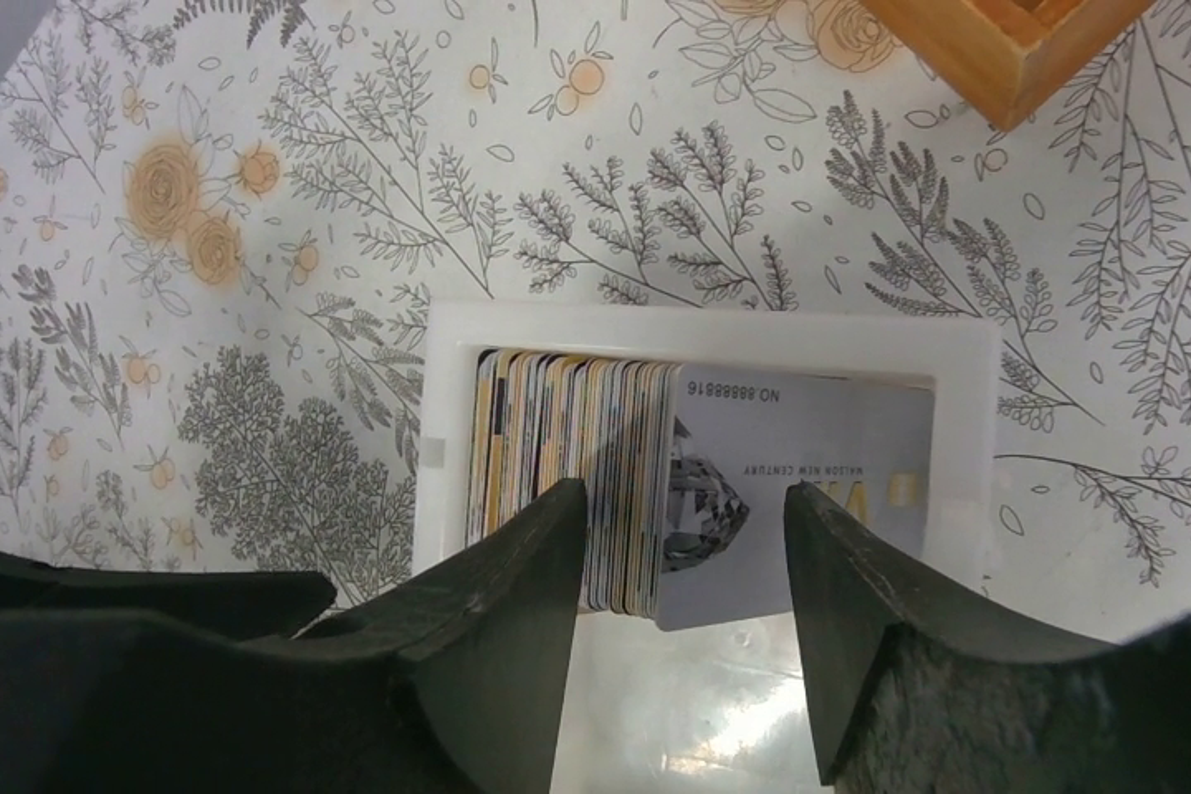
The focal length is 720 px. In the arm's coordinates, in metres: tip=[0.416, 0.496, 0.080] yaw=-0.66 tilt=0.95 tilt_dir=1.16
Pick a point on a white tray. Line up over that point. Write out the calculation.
White tray: pixel (707, 323)
Where the gripper would land: (684, 493)
Error right in the image ≈ 0.007 m
Error up in the image ≈ 0.035 m
Image right, in the arm's axes = (cos(yaw), sin(yaw)) = (cos(-0.66), sin(-0.66)) = (0.790, -0.613)
Image up, in the arm's axes = (-sin(yaw), cos(yaw)) = (0.613, 0.790)
Move = error right · image right + error up · image up = 0.007 · (0.790, -0.613) + 0.035 · (0.613, 0.790) = (0.027, 0.023) m
Target = tip + move = (0.416, 0.496) + (0.027, 0.023) = (0.443, 0.519) m
Length of the move = √(0.027² + 0.023²) = 0.035 m
Lined up to begin with (within 0.02 m)? 0.035 ≥ 0.02, so no
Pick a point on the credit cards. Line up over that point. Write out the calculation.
Credit cards: pixel (559, 463)
Where the gripper would land: (684, 493)
Error right in the image ≈ -0.026 m
Error up in the image ≈ 0.007 m
Image right, in the arm's axes = (cos(yaw), sin(yaw)) = (cos(-0.66), sin(-0.66)) = (0.790, -0.613)
Image up, in the arm's axes = (-sin(yaw), cos(yaw)) = (0.613, 0.790)
Move = error right · image right + error up · image up = -0.026 · (0.790, -0.613) + 0.007 · (0.613, 0.790) = (-0.016, 0.021) m
Target = tip + move = (0.416, 0.496) + (-0.016, 0.021) = (0.400, 0.517) m
Length of the move = √((-0.016)² + 0.021²) = 0.026 m
Lined up to begin with (within 0.02 m)? 0.026 ≥ 0.02, so no
